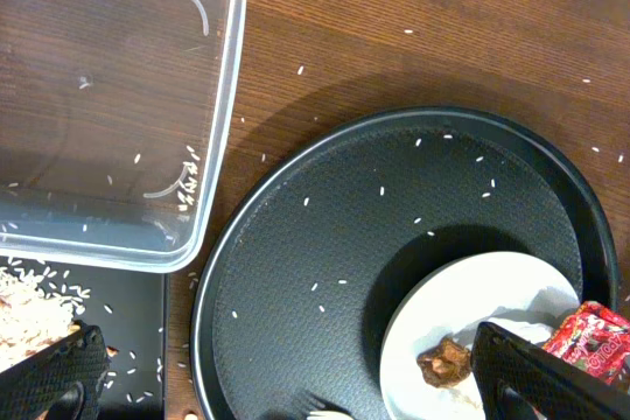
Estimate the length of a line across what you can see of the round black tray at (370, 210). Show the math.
True size ~ 33.3 cm
Opposite edges: (191, 355), (576, 170)
Size in pixels = sqrt((576 - 191)**2 + (355 - 170)**2) = 427 px
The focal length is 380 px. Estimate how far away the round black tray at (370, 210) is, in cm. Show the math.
Depth = focal length * true size / size in pixels = 380 * 33.3 / 427 = 29.6 cm
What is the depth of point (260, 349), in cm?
30.5
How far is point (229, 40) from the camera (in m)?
0.173
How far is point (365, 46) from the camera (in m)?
0.281
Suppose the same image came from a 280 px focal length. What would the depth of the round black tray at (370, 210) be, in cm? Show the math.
Depth = focal length * true size / size in pixels = 280 * 33.3 / 427 = 21.8 cm
